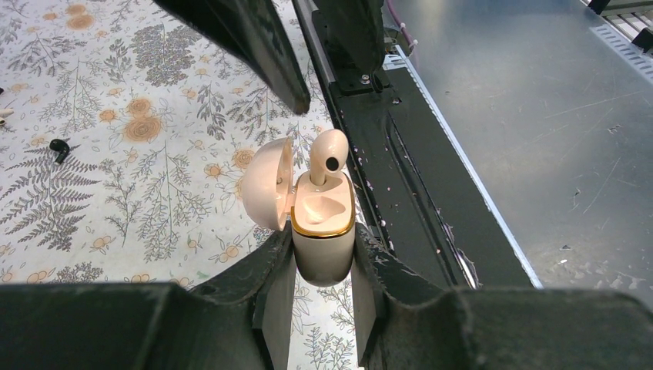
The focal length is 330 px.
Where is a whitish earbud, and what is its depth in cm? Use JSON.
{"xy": [329, 148], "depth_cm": 12.9}
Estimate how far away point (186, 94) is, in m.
0.446
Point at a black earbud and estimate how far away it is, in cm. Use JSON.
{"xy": [60, 146], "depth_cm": 38.2}
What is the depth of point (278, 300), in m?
0.086
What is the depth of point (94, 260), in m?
0.320
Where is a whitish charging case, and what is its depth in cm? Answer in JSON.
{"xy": [318, 206], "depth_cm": 12.1}
